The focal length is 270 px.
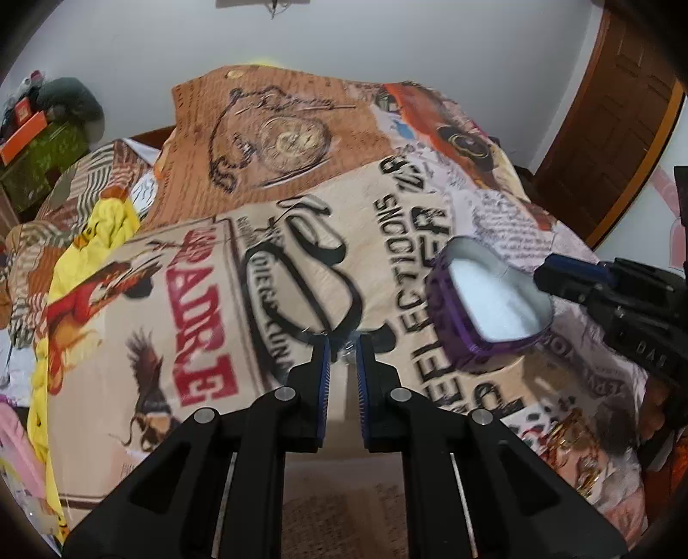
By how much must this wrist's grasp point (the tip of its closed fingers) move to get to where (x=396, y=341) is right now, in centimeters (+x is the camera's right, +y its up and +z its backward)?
(3.4, -0.7, -3.5)

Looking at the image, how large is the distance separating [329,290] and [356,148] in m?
0.284

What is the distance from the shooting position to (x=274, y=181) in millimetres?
375

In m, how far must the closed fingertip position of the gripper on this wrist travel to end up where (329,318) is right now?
0.051

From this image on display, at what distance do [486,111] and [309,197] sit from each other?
1.684 metres

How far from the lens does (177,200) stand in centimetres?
34.7

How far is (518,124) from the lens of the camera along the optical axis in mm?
1333

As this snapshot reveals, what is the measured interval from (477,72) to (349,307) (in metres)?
1.639

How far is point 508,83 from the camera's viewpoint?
1067 millimetres

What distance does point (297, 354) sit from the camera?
16.4cm

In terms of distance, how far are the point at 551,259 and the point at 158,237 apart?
1.253ft

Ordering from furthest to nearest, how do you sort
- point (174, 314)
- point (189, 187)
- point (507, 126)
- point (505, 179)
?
point (507, 126) → point (505, 179) → point (189, 187) → point (174, 314)

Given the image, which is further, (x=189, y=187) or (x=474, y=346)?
(x=189, y=187)

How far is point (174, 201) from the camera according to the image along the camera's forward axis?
34.6cm

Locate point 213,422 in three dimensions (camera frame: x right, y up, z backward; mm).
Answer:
(-37, -42, -60)

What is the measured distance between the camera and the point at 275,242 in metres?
0.191

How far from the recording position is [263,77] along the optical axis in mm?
394

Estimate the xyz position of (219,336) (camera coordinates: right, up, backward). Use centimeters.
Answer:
(-7.5, -3.6, -14.4)

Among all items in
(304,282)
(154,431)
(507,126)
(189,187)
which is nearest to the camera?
(154,431)

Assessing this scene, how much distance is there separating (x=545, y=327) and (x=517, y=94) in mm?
1861

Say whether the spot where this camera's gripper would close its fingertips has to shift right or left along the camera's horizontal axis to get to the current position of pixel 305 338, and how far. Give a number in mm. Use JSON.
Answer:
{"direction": "left", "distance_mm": 25}

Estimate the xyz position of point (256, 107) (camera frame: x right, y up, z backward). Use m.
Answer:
(-0.155, 0.297, -0.376)

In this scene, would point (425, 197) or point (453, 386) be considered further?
point (425, 197)

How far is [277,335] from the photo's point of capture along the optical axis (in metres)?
0.163

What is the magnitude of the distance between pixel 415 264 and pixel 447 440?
0.486 feet

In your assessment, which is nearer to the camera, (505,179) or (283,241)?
(283,241)

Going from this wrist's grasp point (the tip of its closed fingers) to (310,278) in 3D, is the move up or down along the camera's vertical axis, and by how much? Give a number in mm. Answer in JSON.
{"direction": "up", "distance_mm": 34}
